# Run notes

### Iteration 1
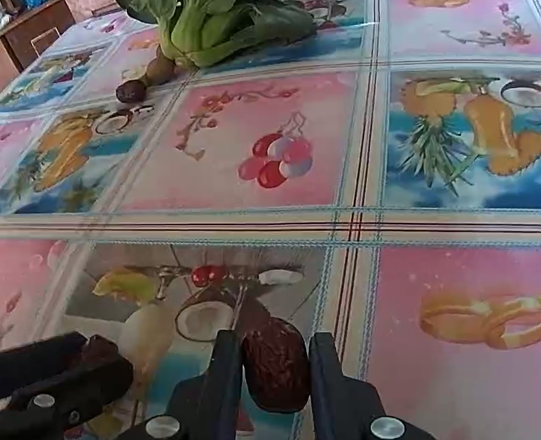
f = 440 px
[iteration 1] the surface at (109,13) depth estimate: 53.2 centimetres
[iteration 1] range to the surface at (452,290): 14.4 centimetres

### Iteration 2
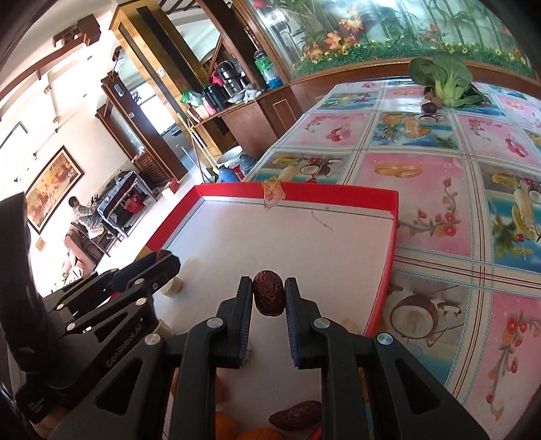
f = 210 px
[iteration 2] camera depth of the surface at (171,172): 303.6 centimetres
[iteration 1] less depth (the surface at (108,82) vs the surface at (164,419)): the surface at (164,419)
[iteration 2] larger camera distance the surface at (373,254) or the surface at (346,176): the surface at (346,176)
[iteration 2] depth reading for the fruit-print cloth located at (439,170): 14.5 centimetres
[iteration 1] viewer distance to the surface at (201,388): 9.1 centimetres
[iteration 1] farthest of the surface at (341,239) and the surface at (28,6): the surface at (28,6)
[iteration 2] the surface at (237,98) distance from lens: 118.2 centimetres
